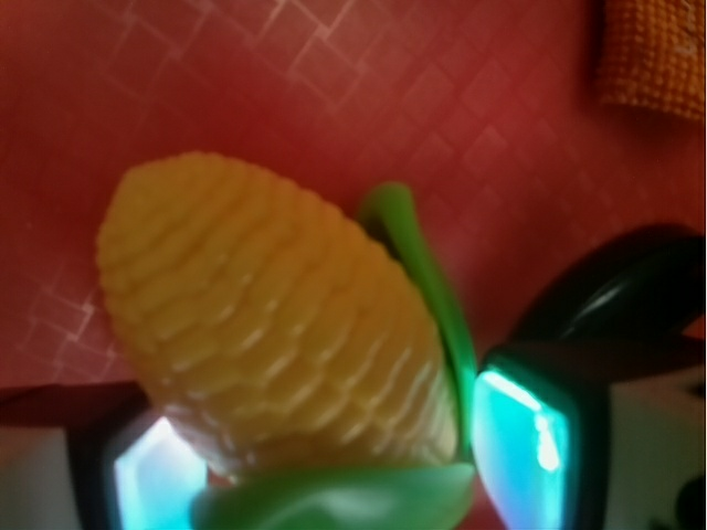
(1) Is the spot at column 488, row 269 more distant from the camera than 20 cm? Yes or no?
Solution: no
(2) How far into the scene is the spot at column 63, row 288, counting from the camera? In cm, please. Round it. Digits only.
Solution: 7
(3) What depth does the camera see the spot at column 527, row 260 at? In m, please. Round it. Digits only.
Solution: 0.08
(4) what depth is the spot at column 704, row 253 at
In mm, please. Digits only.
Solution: 76
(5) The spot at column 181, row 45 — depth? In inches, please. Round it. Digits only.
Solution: 2
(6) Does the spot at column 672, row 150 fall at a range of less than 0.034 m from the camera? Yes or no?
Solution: no
